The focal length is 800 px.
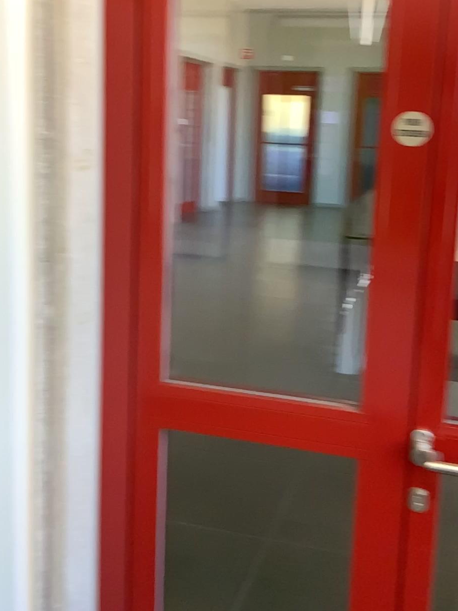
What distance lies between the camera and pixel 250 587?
287 cm

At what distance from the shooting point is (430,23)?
4.28 feet

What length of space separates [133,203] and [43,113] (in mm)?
237

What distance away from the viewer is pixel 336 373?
4.83 meters

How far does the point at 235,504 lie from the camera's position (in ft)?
11.3

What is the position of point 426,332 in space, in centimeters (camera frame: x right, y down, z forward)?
(35, 5, 142)

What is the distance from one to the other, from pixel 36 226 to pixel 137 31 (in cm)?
41

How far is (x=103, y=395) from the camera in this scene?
1.65m

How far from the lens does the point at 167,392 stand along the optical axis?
159cm

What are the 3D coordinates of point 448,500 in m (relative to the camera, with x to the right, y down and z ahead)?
(0.94, 0.83, 3.49)

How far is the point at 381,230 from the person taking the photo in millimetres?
1440

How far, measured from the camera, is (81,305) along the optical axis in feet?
5.20

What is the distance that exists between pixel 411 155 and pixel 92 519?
99 centimetres

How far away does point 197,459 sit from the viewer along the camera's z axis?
12.6 ft

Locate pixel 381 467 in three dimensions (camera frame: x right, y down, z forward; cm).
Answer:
(28, 30, 151)

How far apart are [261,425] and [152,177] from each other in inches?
20.7
